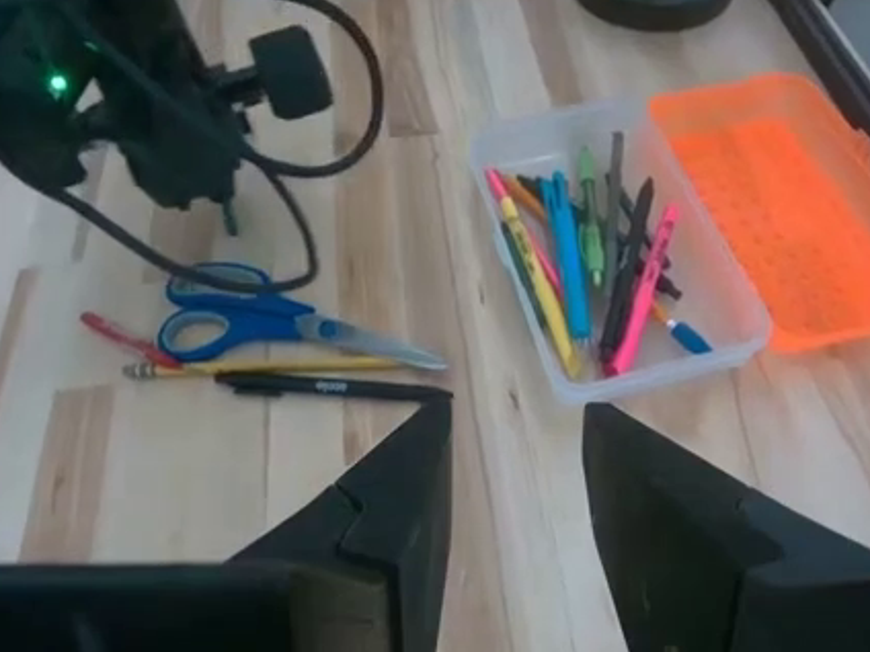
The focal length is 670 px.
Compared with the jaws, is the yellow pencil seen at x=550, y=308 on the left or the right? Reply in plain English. Right for the yellow pencil seen at x=550, y=308.
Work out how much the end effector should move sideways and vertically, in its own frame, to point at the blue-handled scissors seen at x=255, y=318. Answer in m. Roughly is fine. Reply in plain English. You'd move 0.14 m to the left and 0.10 m down.
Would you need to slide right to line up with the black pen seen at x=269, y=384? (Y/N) N
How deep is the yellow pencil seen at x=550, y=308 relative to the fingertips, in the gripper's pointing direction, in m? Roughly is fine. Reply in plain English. 0.29 m or so.
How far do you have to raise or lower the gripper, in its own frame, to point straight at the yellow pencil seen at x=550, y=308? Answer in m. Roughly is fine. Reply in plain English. In gripper coordinates, the vertical correction needed to align with the yellow pencil seen at x=550, y=308 is 0.08 m down.
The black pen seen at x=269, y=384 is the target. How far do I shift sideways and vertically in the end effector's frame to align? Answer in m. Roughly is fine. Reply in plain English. To line the gripper up with the black pen seen at x=269, y=384 in its own frame, it should move 0.12 m to the left and 0.12 m down.
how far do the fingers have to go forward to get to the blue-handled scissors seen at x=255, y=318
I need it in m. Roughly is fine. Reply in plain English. About 0.30 m, forward only.
